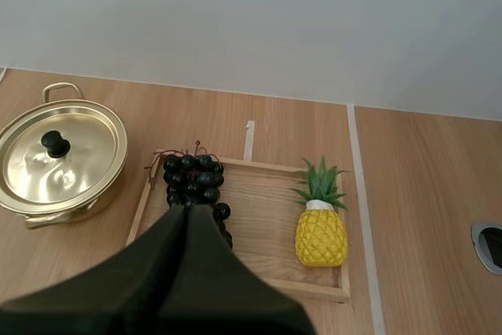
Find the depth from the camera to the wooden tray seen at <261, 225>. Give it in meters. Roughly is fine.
Around 0.43 meters.
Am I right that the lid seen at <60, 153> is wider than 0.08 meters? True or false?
True.
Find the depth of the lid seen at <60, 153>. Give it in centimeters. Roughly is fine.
Maybe 41 centimeters.
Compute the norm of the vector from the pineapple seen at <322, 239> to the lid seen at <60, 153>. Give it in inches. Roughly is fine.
Around 13 inches.
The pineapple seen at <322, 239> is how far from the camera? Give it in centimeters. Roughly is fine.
Its depth is about 36 centimeters.
